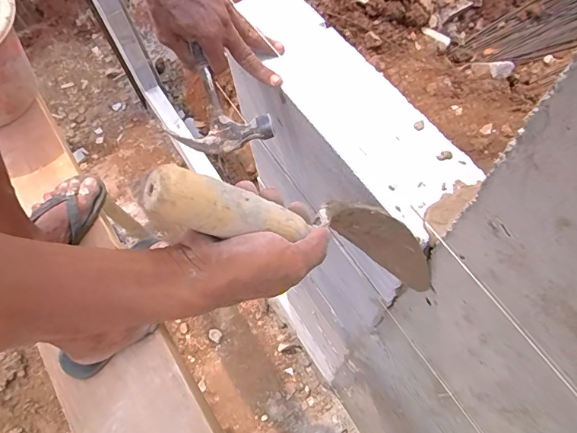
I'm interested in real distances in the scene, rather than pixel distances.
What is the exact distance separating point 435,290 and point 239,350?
1.99 m

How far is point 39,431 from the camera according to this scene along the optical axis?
2.00 metres

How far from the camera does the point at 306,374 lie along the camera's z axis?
2.22 m

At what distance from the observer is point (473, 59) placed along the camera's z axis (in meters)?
2.54

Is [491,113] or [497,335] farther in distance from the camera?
[491,113]

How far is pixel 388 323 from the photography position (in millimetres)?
666

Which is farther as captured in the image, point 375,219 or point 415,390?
point 415,390

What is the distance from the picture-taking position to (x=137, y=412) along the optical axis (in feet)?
1.97

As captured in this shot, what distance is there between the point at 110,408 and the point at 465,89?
2.19 metres

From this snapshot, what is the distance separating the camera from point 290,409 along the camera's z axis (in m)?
2.17

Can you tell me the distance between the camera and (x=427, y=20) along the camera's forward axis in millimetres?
2488

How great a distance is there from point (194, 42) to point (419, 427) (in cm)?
73.8

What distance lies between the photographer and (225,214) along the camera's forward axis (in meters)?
0.27

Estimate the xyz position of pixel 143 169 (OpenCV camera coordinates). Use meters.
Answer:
(-0.923, -0.299, 2.679)

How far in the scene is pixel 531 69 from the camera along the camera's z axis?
2.48m

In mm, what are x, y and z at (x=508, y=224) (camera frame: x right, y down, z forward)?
(141, 5, 278)

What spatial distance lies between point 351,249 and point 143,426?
0.39 meters

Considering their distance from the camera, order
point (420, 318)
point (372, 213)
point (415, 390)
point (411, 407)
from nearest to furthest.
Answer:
point (372, 213) → point (420, 318) → point (415, 390) → point (411, 407)

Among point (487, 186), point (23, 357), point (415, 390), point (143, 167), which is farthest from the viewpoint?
point (143, 167)

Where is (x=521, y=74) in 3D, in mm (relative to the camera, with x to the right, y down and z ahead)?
(1320, -808, 2488)

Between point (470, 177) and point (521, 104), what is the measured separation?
79.53 inches

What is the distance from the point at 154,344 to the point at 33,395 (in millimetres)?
1865

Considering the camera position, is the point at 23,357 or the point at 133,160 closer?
the point at 23,357
